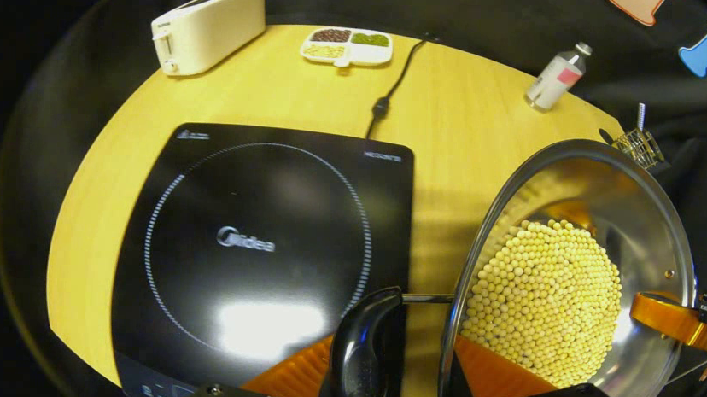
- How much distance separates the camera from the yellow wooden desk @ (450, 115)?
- 360 millimeters
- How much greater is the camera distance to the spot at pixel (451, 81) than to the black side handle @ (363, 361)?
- 324 millimeters
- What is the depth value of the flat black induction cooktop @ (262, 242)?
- 194 millimeters
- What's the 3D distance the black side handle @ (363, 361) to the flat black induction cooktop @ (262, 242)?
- 132 millimeters
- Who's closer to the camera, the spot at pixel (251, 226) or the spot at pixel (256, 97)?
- the spot at pixel (251, 226)
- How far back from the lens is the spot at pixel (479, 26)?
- 428 millimeters
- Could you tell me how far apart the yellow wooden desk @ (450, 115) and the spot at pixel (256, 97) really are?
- 273 millimeters
